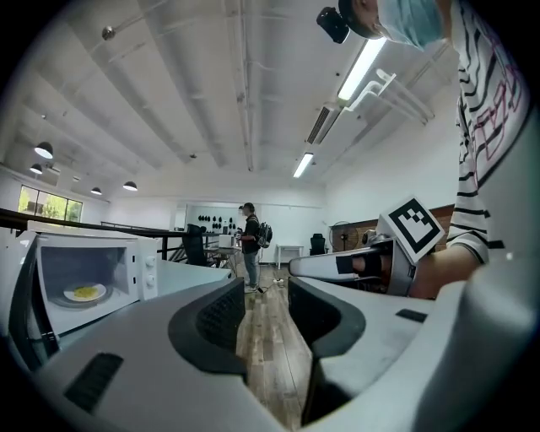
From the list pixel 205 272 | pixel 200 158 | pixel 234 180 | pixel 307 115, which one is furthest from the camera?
pixel 234 180

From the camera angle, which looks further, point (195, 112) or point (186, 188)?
point (186, 188)

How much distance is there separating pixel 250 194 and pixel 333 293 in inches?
190.30

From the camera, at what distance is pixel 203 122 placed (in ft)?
8.48

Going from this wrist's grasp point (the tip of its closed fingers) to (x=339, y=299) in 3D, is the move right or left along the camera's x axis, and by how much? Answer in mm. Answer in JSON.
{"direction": "right", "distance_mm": 34}

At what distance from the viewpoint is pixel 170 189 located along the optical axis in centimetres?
442.4

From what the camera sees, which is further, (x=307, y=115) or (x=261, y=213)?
(x=261, y=213)

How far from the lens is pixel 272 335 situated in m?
1.11

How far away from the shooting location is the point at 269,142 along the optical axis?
312.2 centimetres

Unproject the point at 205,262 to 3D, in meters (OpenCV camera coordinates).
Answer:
(-0.982, 0.720, 1.800)

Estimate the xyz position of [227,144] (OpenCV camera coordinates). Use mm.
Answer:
(-1240, -2155, 3435)

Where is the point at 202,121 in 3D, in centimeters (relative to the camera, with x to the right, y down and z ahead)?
(-165.8, -237.8, 252.7)

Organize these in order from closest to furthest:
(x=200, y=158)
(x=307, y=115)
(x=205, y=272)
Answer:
(x=205, y=272) < (x=307, y=115) < (x=200, y=158)

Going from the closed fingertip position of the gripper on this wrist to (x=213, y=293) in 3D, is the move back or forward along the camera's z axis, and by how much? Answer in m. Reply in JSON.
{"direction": "back", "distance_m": 0.031}

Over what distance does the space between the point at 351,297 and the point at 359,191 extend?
3948 mm

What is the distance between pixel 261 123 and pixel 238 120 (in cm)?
57.0

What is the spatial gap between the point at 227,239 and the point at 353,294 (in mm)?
2663

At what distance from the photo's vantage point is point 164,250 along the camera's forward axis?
1.28 meters

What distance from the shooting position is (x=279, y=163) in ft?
13.42

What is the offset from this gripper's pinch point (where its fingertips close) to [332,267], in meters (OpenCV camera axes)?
(0.063, 0.004, 0.019)

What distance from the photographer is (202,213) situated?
18.398ft

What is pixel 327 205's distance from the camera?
4717 millimetres

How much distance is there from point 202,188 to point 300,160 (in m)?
3.81

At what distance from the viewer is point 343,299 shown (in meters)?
0.06

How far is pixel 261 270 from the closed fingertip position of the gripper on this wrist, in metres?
3.93

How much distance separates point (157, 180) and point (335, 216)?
23.932 feet
